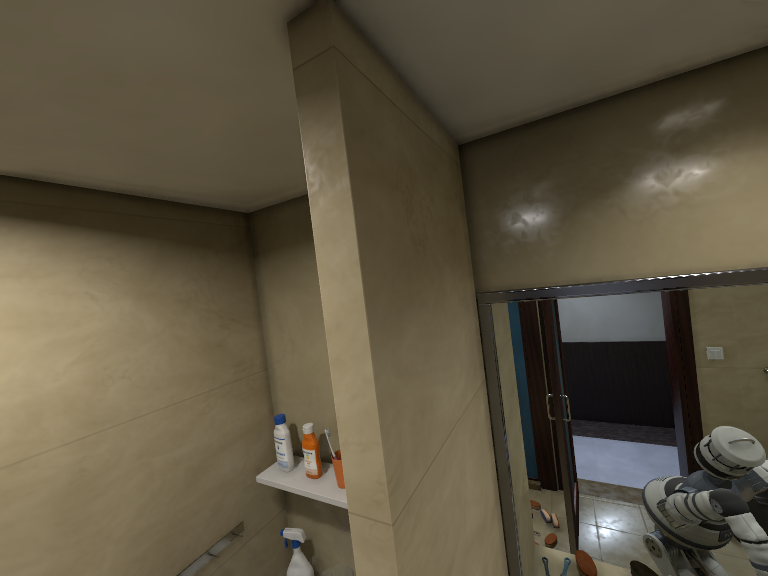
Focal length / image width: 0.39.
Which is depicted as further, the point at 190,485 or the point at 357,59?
the point at 190,485

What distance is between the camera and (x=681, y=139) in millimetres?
670

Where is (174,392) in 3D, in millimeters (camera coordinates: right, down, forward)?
(-674, 336, 1018)

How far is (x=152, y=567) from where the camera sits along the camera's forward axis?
922 millimetres

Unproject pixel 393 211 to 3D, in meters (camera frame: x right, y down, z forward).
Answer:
(0.015, -0.118, 0.488)

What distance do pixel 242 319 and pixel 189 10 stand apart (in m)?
1.040

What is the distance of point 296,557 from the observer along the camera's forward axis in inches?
47.80

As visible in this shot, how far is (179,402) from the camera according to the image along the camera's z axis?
3.374 feet

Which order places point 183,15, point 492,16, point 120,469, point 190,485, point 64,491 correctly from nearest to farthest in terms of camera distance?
point 183,15, point 492,16, point 64,491, point 120,469, point 190,485

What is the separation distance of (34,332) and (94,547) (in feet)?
1.883

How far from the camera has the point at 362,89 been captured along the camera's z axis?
0.440 metres

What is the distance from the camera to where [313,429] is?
1.133m

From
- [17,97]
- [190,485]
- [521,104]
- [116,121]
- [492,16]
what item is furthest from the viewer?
[190,485]

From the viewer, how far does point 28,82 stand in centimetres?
47.0

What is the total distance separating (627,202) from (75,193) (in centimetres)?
139.5

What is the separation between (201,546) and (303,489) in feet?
1.225

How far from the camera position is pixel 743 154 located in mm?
628

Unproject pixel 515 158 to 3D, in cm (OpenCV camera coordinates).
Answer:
(34.3, -33.8, 82.5)

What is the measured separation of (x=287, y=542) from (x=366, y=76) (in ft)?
5.121

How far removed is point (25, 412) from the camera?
0.738 m

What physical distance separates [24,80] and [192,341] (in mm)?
797

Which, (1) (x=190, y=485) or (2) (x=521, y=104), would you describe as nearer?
(2) (x=521, y=104)
